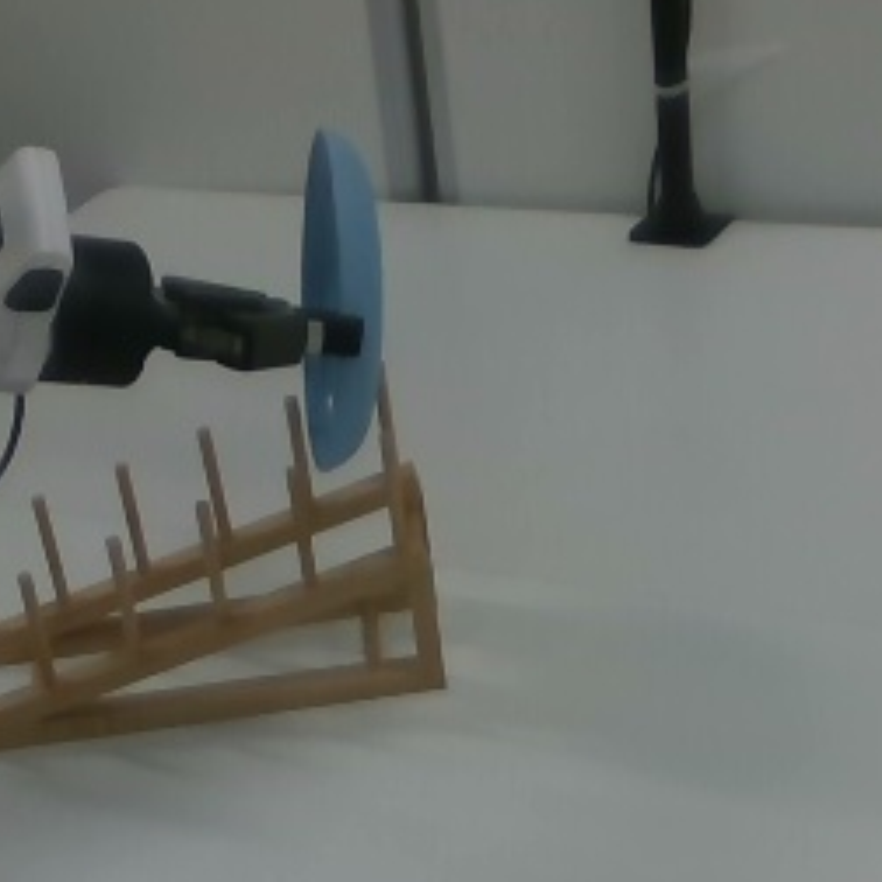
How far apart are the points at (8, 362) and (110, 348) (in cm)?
5.3
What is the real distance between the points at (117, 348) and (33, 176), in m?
0.100
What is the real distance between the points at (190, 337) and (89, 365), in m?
0.053
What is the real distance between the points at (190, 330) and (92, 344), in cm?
5.1
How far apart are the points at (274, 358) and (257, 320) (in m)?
0.028
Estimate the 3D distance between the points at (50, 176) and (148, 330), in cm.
9.6
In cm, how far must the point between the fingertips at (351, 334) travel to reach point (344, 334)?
1.8
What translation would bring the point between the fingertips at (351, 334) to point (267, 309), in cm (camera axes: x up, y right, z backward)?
0.6, -4.4, 4.3
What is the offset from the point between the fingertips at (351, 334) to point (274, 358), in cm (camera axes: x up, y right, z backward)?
-2.3, -3.9, 6.4
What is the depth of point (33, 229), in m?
0.990
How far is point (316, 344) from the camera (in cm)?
113.0
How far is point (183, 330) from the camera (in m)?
1.075
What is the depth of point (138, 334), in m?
1.065
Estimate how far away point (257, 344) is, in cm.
107.2
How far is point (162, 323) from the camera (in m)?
1.068
